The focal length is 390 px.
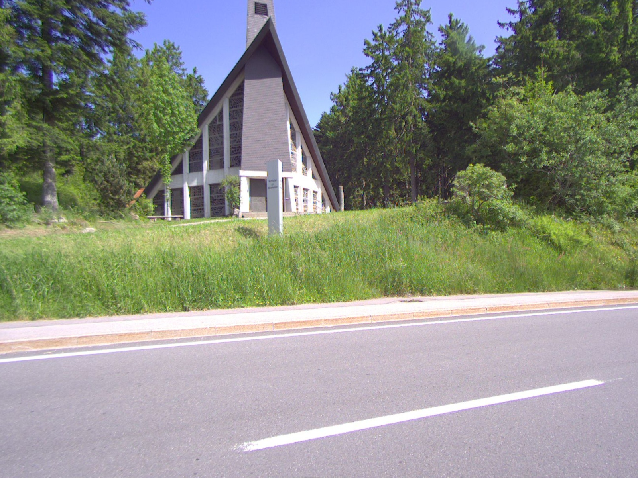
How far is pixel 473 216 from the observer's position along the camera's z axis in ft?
51.9

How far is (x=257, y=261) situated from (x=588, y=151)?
16.6m

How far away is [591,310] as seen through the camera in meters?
8.97

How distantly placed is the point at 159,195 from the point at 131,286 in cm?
2602

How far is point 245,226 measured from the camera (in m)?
13.5

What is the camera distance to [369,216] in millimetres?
15951

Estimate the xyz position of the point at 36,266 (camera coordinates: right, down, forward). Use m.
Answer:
(-5.75, 0.53, 7.90)

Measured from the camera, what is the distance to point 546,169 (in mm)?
17603

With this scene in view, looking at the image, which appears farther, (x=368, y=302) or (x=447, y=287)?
(x=447, y=287)

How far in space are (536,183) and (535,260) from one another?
6.41m

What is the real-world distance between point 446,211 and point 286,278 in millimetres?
8405

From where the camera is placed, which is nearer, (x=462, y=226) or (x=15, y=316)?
(x=15, y=316)

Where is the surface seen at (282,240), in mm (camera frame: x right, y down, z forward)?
(-1067, 48, 11539)

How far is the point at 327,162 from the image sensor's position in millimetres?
55815

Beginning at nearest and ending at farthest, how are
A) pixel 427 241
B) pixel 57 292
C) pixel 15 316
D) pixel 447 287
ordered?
pixel 15 316 < pixel 57 292 < pixel 447 287 < pixel 427 241

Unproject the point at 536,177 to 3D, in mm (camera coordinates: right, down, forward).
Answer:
(10369, -2802, 18842)

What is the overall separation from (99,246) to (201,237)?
287 centimetres

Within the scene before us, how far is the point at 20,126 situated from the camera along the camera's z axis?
50.9 feet

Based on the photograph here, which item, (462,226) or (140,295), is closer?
(140,295)

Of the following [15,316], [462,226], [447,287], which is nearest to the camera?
[15,316]

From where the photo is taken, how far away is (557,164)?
16.7m

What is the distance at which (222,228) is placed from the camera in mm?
13207

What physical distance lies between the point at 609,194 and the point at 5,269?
73.8 ft
